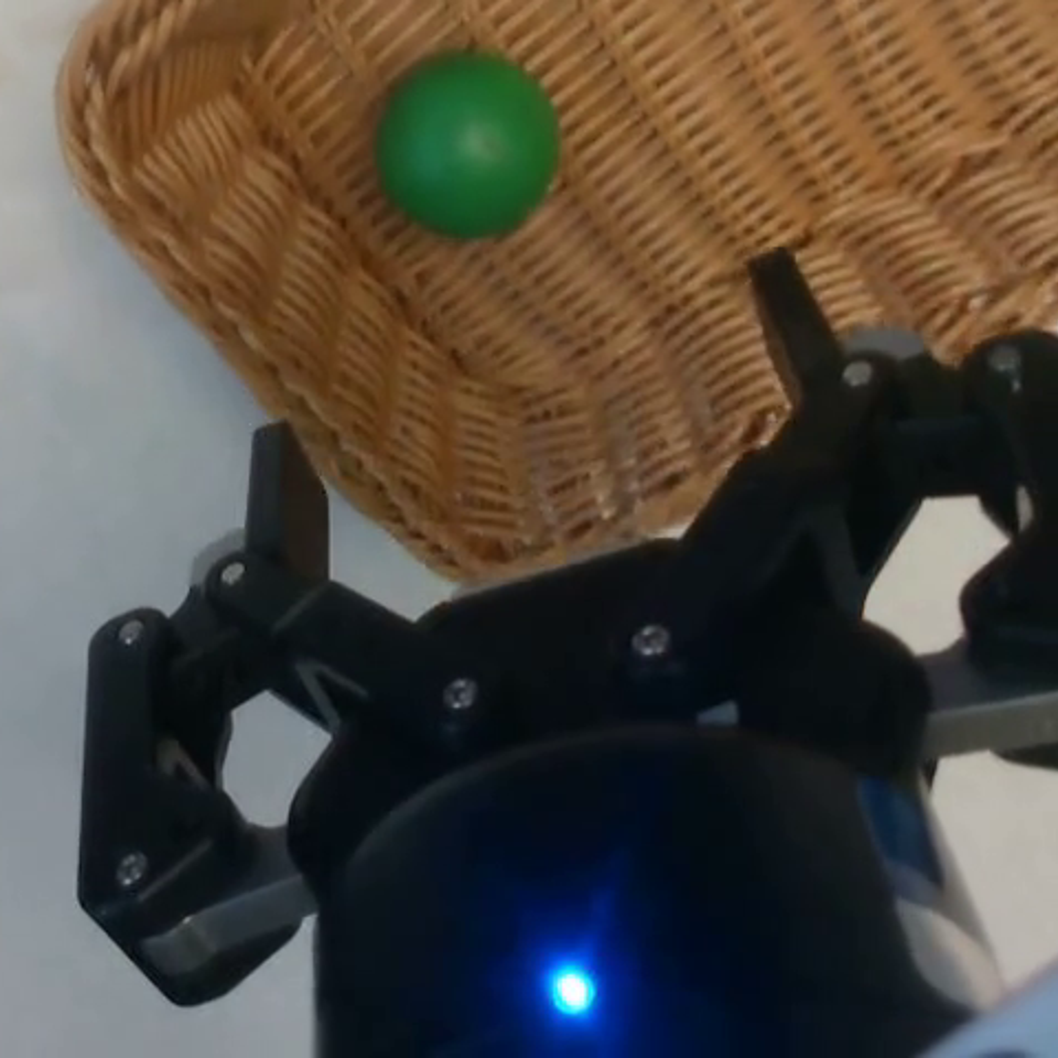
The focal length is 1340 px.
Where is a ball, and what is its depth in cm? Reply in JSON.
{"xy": [470, 131], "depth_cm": 31.4}
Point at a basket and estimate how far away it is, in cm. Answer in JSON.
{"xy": [538, 395], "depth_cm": 38.7}
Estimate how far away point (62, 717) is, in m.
0.49
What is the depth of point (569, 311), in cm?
37.4
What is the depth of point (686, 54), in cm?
33.4
